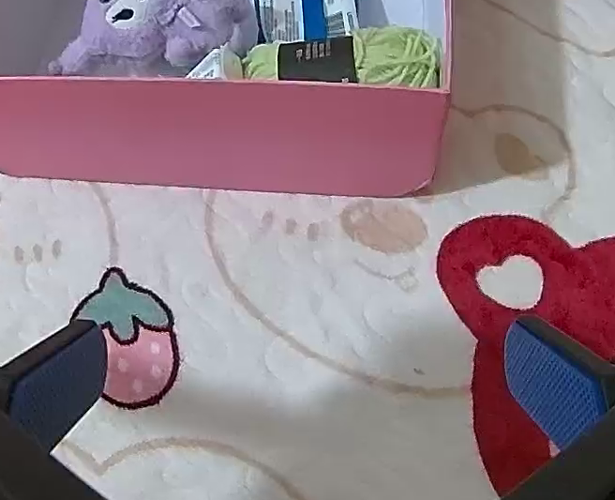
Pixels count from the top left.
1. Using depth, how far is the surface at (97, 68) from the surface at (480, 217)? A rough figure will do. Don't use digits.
Twenty-five centimetres
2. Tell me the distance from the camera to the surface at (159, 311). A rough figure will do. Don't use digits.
Thirty-nine centimetres
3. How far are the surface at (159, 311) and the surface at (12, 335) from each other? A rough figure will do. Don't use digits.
Nine centimetres
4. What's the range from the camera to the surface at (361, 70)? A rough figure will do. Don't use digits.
Thirty-six centimetres
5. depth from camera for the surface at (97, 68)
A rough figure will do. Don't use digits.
Forty centimetres
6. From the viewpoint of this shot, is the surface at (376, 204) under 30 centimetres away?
Nope
